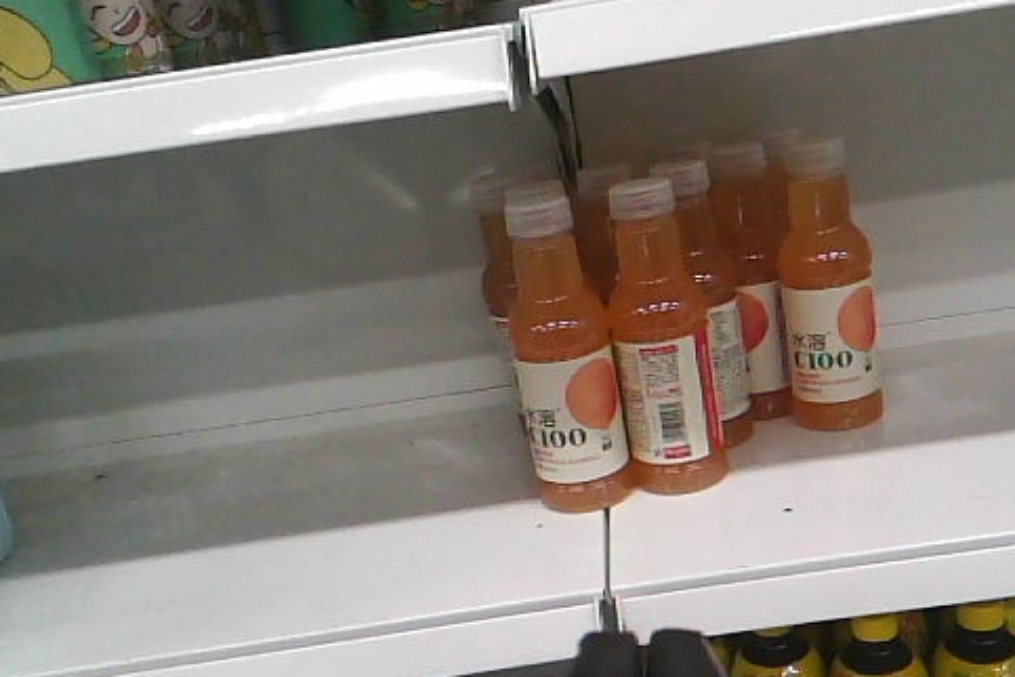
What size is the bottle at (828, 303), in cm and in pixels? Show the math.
True span ≈ 19.4 cm
Edges: (813, 142), (841, 427)
Span in the image = √((841 − 813)² + (427 − 142)²) = 286 px
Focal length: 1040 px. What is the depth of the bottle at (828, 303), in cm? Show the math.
Depth = focal length × true span / span in the image = 1040 × 19.4 / 286 = 70.5 cm
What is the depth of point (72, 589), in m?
0.673
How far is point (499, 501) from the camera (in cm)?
70.8
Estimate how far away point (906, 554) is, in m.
0.571
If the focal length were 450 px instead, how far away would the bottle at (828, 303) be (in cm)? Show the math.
Depth = focal length × true span / span in the image = 450 × 19.4 / 286 = 30.5 cm
